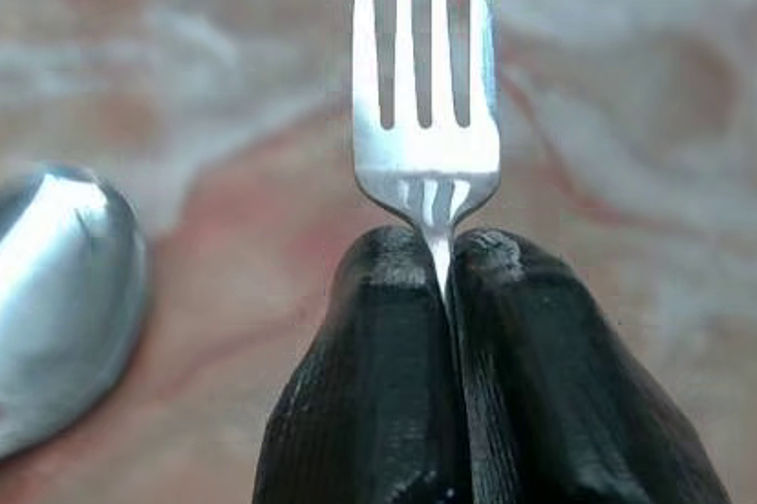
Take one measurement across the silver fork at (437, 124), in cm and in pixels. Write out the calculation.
Real span ≈ 2.2 cm
Edges: (353, 124), (496, 124)
Apparent span = 496 - 353 = 143 px
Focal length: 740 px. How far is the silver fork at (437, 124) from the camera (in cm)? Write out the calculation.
Distance = focal length × real span / apparent span = 740 × 2.2 / 143 = 11.4 cm
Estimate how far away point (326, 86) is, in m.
0.210
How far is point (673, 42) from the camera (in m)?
0.234
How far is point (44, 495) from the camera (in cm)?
13.3
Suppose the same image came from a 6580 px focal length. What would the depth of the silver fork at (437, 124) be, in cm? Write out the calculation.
Distance = focal length × real span / apparent span = 6580 × 2.2 / 143 = 101.2 cm
